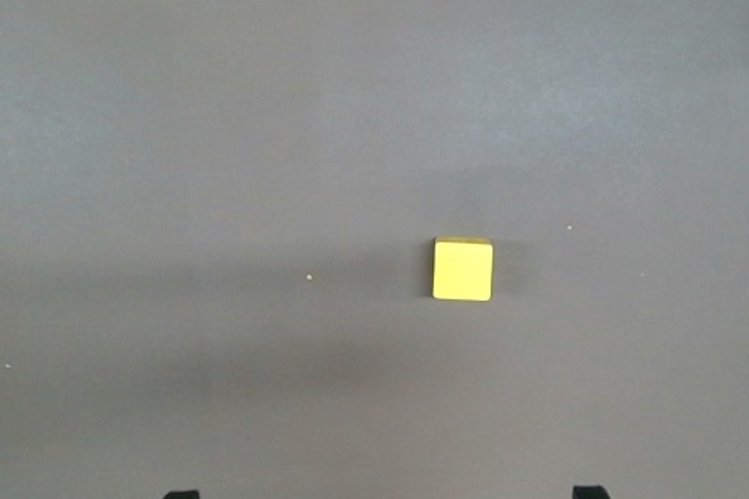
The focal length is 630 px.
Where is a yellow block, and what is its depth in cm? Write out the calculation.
Location: (463, 260)
Endpoints: (461, 300), (464, 238)
Size in pixels = √((464 - 461)² + (300 - 238)²) = 62 px
Actual size ≈ 5.3 cm
Depth = focal length · actual size / size in pixels = 630 · 5.3 / 62 = 53.9 cm
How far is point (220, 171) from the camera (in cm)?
58.3
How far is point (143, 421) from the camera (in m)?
0.626
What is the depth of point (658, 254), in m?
0.584
